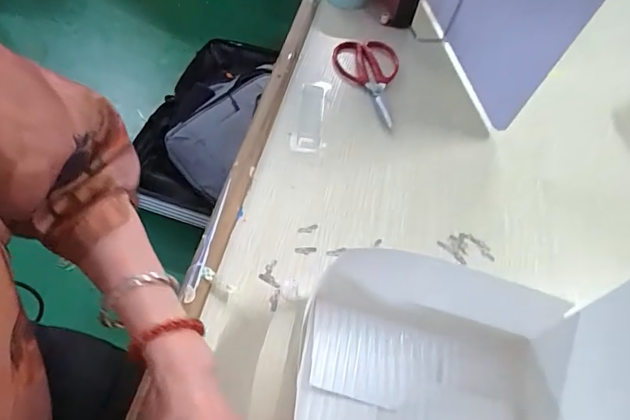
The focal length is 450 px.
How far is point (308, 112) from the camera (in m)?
0.616
